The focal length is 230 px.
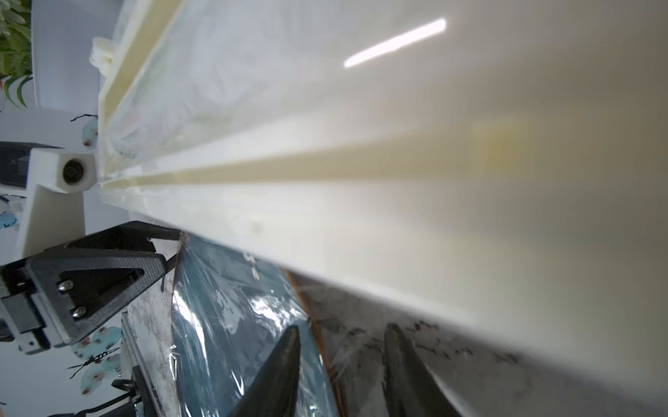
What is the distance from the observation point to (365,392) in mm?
113

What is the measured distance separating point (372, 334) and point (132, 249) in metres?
0.232

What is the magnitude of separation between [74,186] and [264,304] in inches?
7.31

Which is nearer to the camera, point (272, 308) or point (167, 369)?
point (272, 308)

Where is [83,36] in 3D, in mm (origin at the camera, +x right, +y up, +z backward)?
(-283, 179, -262)

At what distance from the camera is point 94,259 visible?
0.531ft

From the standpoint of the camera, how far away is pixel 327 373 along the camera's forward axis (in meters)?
0.120

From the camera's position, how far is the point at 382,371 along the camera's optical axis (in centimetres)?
10.7

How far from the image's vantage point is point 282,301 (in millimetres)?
137

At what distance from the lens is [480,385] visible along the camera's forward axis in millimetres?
82

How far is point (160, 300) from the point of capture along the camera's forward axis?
36.3 cm

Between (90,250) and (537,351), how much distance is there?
0.842 feet

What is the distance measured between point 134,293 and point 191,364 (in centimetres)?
7.4

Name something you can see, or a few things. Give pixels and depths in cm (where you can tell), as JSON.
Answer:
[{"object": "wrap", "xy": [347, 357], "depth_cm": 12.1}, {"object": "box", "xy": [397, 180]}, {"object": "plate", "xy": [231, 307], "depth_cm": 16.5}]

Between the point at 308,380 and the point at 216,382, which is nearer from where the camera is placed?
the point at 308,380

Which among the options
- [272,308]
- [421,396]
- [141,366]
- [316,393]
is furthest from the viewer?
[141,366]

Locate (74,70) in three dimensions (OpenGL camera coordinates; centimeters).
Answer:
(-29.1, 14.3, -26.1)

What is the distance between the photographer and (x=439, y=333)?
0.091 meters
